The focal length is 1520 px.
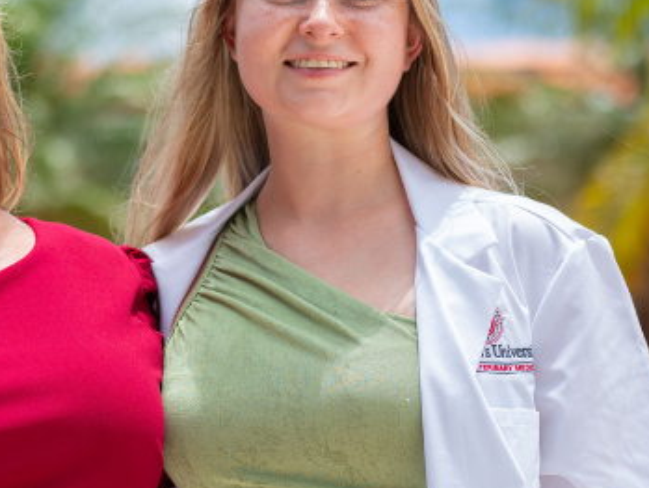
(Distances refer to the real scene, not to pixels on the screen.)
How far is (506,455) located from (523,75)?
8.89 metres

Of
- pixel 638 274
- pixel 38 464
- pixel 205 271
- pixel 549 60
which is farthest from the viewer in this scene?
pixel 549 60

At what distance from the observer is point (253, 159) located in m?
2.81

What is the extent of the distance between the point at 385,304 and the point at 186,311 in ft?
1.11

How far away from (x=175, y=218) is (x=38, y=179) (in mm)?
6509

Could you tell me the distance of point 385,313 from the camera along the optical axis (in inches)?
93.9

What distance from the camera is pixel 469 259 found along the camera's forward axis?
93.1 inches

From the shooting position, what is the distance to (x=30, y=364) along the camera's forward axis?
87.5 inches

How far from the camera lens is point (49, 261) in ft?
7.93

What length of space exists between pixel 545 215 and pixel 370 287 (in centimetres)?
29

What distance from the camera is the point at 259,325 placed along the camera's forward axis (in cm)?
241

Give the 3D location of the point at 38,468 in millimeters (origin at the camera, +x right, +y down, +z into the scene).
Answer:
(-412, 324, 2158)

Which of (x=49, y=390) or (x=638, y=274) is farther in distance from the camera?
(x=638, y=274)

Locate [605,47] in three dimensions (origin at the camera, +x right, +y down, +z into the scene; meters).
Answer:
(1.78, -1.25, 10.04)

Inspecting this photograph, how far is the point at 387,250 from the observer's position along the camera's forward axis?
8.21 ft

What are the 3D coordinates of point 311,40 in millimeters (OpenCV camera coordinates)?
(-22, -320, 2412)

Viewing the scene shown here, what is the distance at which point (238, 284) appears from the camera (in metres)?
2.51

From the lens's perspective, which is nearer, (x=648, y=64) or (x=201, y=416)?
(x=201, y=416)

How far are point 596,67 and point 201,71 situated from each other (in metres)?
7.91

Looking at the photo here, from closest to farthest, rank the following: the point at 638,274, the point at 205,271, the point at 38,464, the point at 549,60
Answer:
the point at 38,464
the point at 205,271
the point at 638,274
the point at 549,60

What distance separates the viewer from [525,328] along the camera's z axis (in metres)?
2.31

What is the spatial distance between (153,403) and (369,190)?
55 centimetres

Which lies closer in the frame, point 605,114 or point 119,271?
point 119,271
